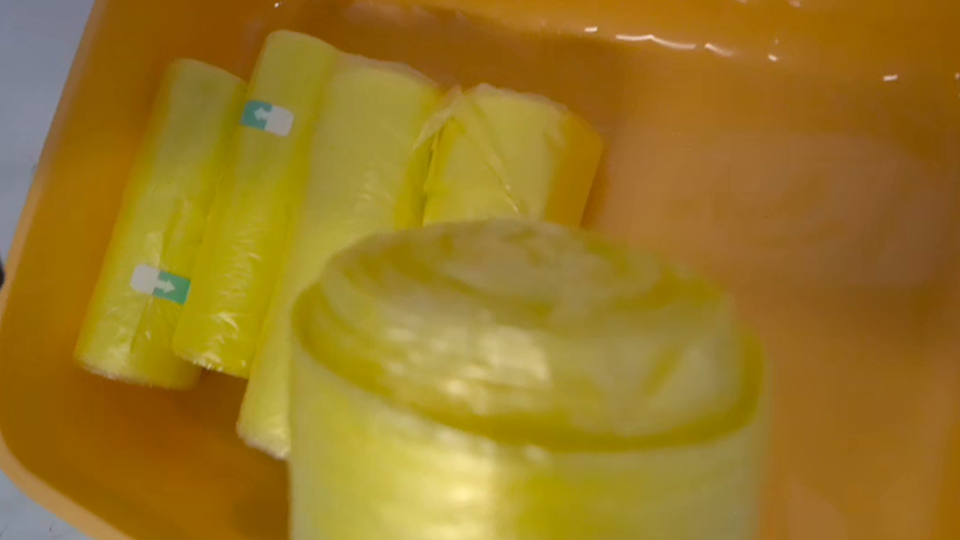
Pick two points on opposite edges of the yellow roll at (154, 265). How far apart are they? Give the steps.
Real size ≈ 12.7 cm
Opposite edges: (133, 382), (193, 61)
Size in pixels = √((193 − 133)² + (382 − 61)²) = 327 px
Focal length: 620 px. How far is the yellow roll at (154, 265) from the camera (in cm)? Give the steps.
Distance from the camera = focal length × real size ÷ size in pixels = 620 × 12.7 ÷ 327 = 24.1 cm
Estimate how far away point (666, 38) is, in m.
0.246
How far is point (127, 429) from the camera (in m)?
0.260
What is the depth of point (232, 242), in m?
0.240
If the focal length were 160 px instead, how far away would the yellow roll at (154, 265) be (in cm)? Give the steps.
Distance from the camera = focal length × real size ÷ size in pixels = 160 × 12.7 ÷ 327 = 6.2 cm
